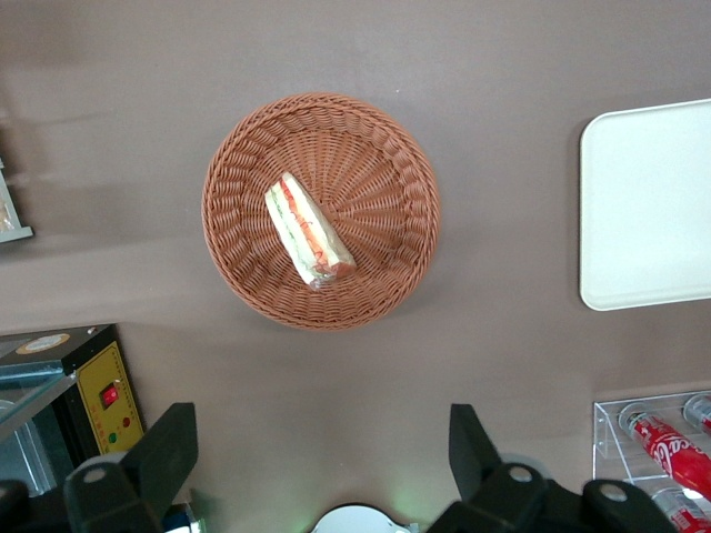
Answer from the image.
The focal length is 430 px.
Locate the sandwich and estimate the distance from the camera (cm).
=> (308,230), 49 centimeters
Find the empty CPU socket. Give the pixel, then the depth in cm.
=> Not in frame.
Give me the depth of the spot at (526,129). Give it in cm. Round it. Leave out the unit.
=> 55
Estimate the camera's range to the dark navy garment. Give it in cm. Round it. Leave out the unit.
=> No dark navy garment in this image.
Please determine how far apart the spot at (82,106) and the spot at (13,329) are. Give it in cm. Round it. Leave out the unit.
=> 35
